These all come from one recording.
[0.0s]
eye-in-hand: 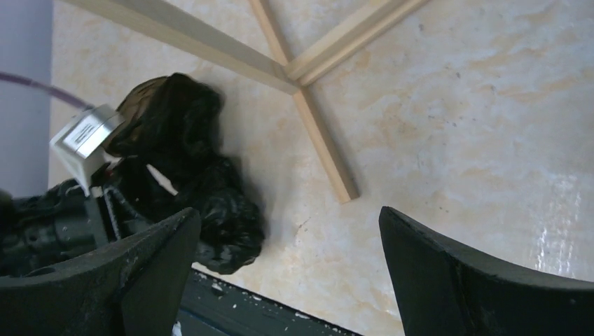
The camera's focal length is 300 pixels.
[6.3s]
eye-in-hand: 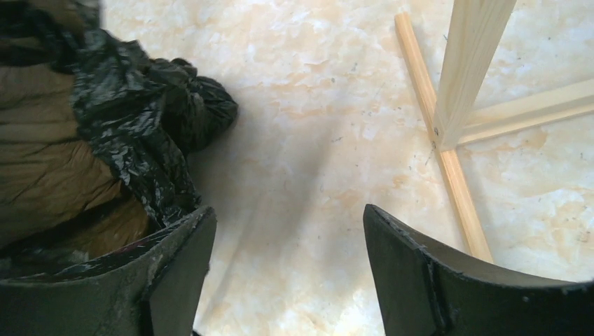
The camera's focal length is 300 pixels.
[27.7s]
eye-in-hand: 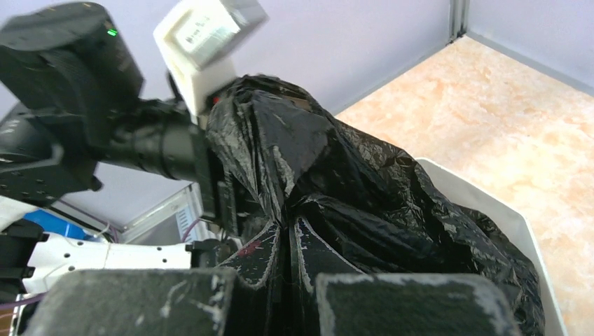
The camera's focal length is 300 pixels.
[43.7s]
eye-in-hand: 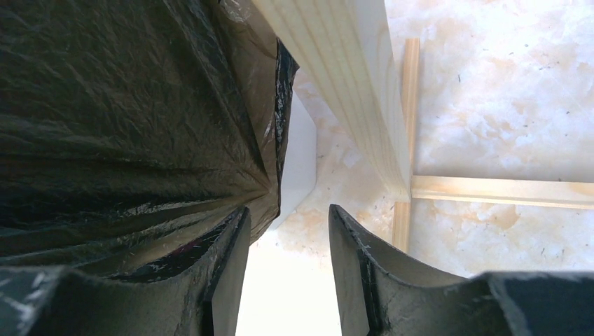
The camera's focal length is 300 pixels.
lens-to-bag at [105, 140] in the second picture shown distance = 0.158 m
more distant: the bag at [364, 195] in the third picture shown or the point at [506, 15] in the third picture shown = the point at [506, 15] in the third picture shown
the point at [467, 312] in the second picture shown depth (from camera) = 0.061 m
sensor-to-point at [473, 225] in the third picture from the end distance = 0.223 m
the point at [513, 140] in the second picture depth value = 0.251 m
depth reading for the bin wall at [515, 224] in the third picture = 0.225 m
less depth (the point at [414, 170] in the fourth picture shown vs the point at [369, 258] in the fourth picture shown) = the point at [369, 258] in the fourth picture shown
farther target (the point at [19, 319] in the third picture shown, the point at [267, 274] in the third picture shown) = the point at [19, 319] in the third picture shown
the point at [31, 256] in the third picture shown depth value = 0.371 m
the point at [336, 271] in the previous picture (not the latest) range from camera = 0.074 m
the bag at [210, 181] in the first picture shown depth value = 0.325 m
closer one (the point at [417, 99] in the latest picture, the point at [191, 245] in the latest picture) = the point at [191, 245] in the latest picture
